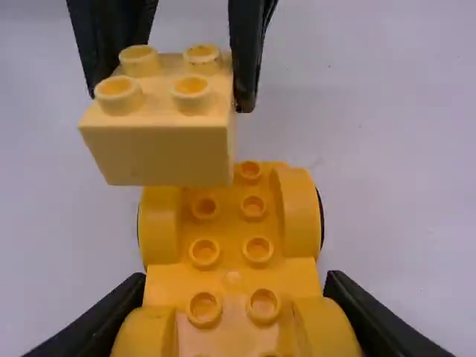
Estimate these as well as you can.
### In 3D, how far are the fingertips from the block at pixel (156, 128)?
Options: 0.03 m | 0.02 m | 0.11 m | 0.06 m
0.06 m

